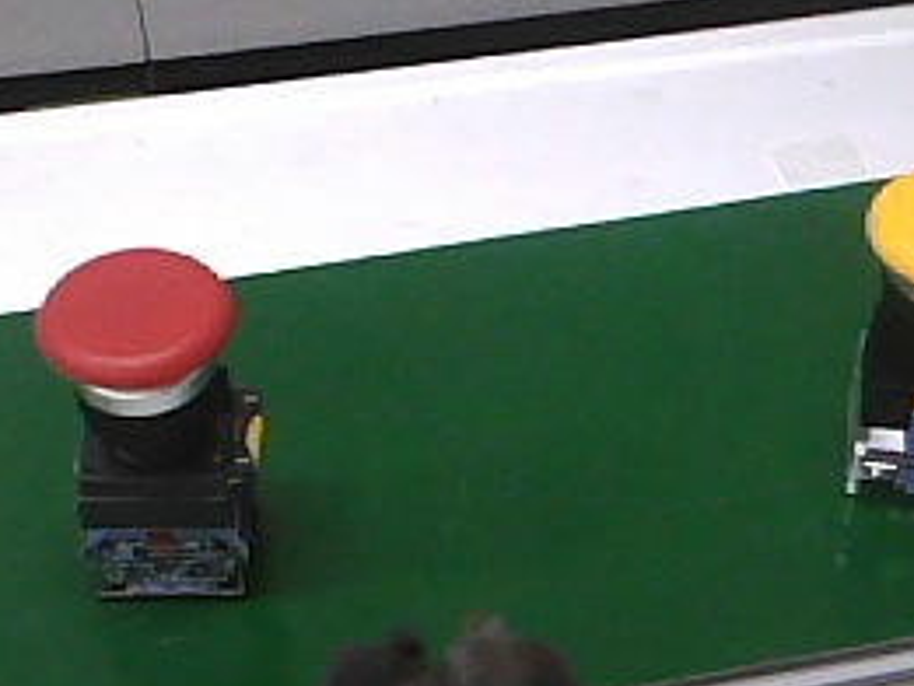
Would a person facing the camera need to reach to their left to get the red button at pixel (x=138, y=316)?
no
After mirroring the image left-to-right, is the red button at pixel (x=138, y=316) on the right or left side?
right
